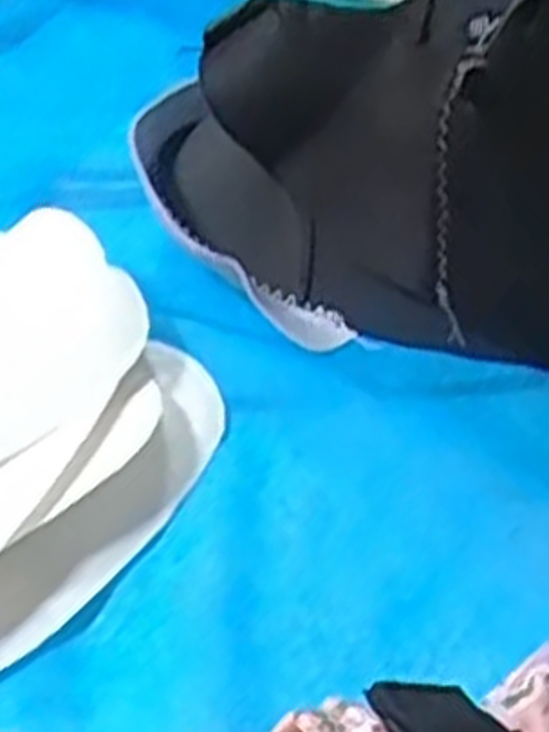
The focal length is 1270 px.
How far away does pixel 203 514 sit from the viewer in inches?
16.59

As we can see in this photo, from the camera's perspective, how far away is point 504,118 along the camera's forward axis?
42.9 centimetres

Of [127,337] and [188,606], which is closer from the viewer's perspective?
[188,606]

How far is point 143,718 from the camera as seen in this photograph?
1.179ft

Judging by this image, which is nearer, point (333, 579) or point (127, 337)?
point (333, 579)

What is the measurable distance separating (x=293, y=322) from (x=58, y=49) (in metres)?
0.262

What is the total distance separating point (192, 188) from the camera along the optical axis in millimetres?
524

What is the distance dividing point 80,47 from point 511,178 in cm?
31.2

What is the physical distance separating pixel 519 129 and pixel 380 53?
6.8cm

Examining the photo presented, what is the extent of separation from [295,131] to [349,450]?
0.131 metres

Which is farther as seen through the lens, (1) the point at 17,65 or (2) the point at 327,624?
(1) the point at 17,65

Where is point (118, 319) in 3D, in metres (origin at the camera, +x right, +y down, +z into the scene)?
(-0.056, -0.016, 0.470)

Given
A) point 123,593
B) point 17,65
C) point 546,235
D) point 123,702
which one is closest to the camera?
point 123,702

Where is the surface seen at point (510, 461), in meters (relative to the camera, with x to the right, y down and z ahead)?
(0.078, 0.031, 0.415)

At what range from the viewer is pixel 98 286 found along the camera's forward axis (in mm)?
484

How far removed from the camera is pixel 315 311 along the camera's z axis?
1.620 feet

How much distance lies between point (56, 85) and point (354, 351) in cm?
25.6

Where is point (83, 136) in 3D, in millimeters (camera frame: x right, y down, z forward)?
(-86, -103, 612)

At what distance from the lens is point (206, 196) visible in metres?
0.521

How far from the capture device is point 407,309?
1.551 feet

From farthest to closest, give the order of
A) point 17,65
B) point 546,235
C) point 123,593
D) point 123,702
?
point 17,65, point 546,235, point 123,593, point 123,702

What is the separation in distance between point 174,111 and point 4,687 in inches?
9.64

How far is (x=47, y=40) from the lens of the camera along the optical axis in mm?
685
